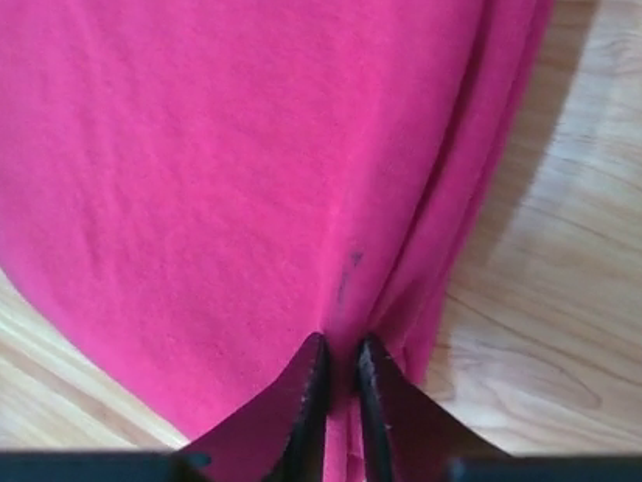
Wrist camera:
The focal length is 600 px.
Judge whether pixel 431,333 lies more than 100 millimeters away from the camera. yes
depth from camera for pixel 207,426
Report lengths in millimetres. Tell me briefly. The depth is 205 millimeters.
How far away does pixel 569,450 sit from the point where this was shot? Report lengths in millimetres. Tell me briefly. The depth is 142 millimeters.
